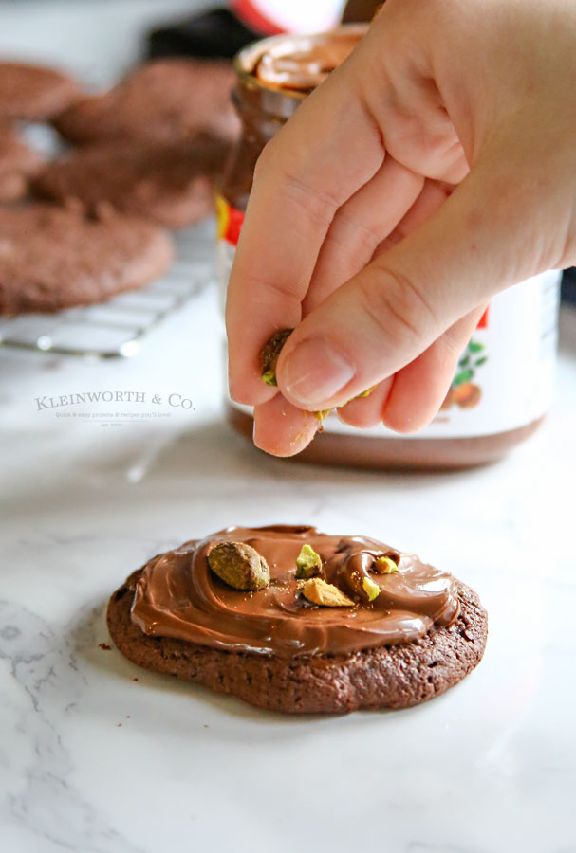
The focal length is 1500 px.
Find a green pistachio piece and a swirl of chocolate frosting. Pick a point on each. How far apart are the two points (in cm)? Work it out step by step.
Green pistachio piece: pixel (239, 566), depth ≈ 29.1 cm
Swirl of chocolate frosting: pixel (283, 605), depth ≈ 28.9 cm
Offset in the image plane ≈ 1.1 cm
Depth offset = 29.1 - 28.9 = 0.2 cm
Distance = √(offset in the image plane² + depth offset²) = √(1.1² + 0.2²) = 1.1 cm
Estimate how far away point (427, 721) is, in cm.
27.9
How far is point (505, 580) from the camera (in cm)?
31.9
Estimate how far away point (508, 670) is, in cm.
29.2
